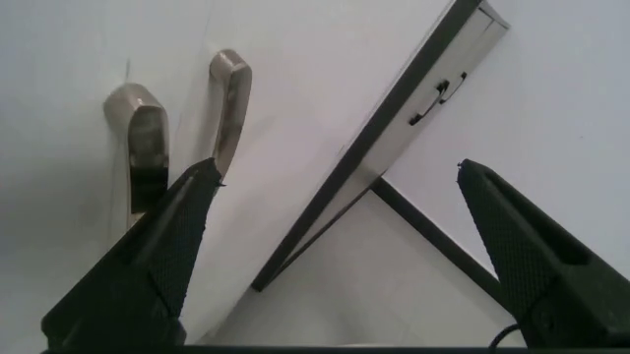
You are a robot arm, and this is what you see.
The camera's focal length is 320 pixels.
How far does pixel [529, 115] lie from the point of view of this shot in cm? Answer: Its depth is about 89.4cm.
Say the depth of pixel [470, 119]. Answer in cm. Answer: Roughly 97.6cm.
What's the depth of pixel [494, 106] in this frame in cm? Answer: Maybe 95.0cm.
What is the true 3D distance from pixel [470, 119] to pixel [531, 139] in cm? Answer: Close to 17.3cm.
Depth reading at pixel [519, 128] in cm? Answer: Around 92.5cm.
